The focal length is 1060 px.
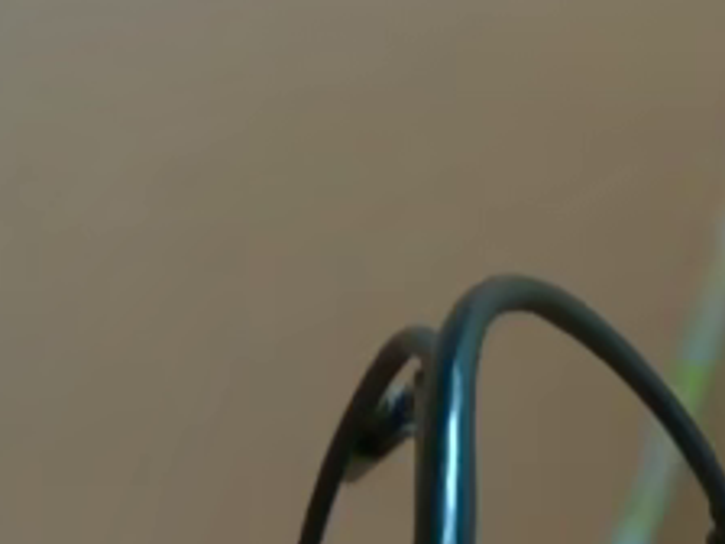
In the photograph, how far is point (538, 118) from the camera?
0.648 meters

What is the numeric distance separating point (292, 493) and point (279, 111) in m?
0.229

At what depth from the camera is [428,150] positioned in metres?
0.591

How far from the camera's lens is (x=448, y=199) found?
2.020 ft

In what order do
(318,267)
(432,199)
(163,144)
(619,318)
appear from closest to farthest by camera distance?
(163,144), (318,267), (432,199), (619,318)

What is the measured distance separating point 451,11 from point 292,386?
22.0 centimetres

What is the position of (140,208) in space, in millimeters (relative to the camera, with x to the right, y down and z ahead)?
(-98, -28, 485)

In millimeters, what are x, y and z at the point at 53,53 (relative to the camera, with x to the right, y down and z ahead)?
(-121, -86, 435)

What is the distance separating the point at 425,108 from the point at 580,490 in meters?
0.415

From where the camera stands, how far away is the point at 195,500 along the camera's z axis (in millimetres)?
567

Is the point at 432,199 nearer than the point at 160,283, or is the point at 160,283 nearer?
the point at 160,283

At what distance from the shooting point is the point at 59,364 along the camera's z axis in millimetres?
486

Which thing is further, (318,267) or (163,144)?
(318,267)

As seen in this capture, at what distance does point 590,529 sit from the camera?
35.07 inches

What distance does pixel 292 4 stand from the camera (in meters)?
0.498

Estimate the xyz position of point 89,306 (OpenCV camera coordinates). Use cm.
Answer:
(-12.1, 1.6, 48.5)

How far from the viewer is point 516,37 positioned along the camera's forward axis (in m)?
0.609

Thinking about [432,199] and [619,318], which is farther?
[619,318]

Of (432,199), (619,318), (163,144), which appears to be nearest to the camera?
(163,144)

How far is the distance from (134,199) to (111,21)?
7.8 cm

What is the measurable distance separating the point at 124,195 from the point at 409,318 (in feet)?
0.694

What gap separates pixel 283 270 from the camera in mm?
552

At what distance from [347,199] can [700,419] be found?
0.507m
